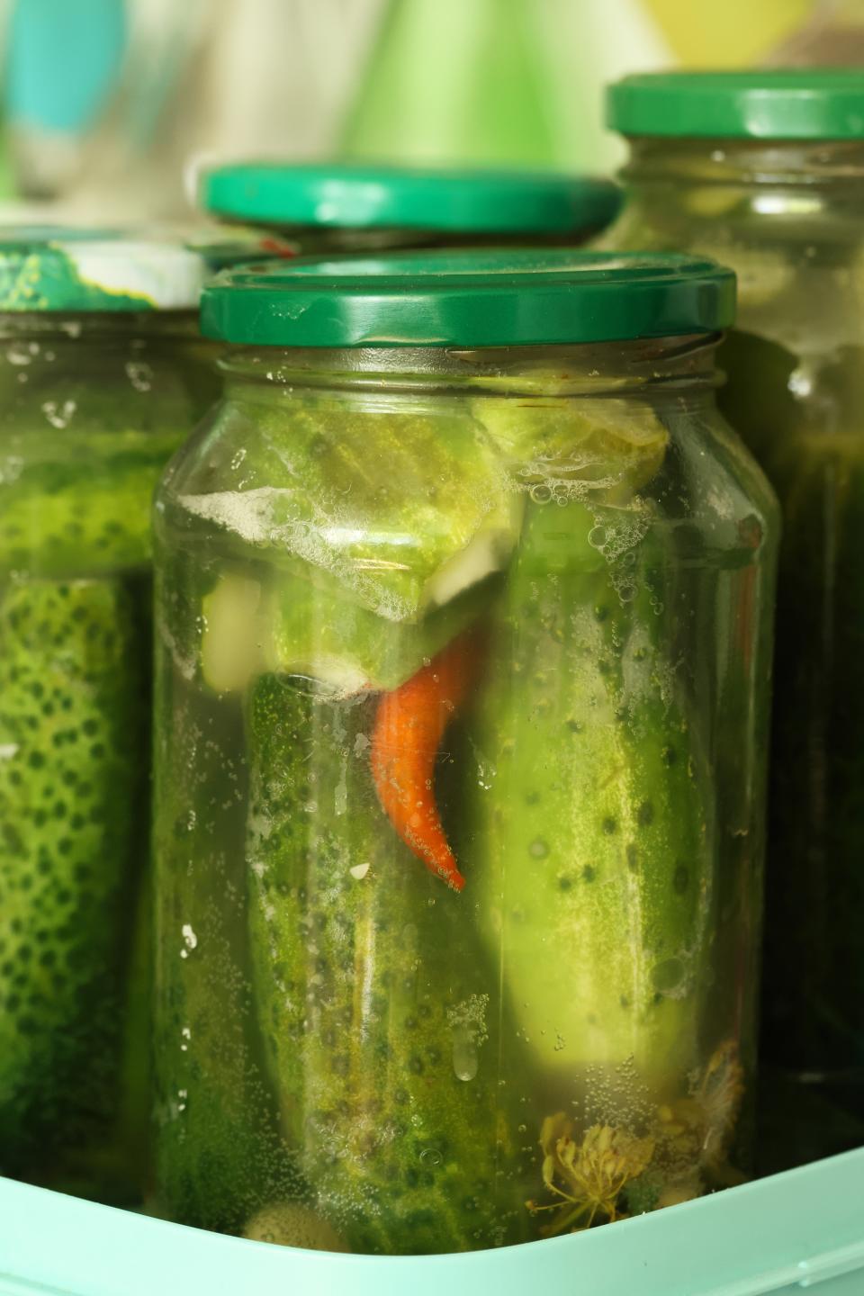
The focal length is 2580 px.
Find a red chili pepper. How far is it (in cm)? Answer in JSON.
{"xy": [420, 748], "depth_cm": 41.8}
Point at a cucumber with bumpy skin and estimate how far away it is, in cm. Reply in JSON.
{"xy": [591, 812], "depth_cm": 42.5}
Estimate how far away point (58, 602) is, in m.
0.472
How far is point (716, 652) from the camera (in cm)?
44.1
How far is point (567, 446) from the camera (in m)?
0.419
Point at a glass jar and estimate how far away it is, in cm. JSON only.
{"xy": [459, 757], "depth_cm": 42.0}
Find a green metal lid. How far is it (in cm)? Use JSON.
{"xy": [469, 300], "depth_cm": 40.6}
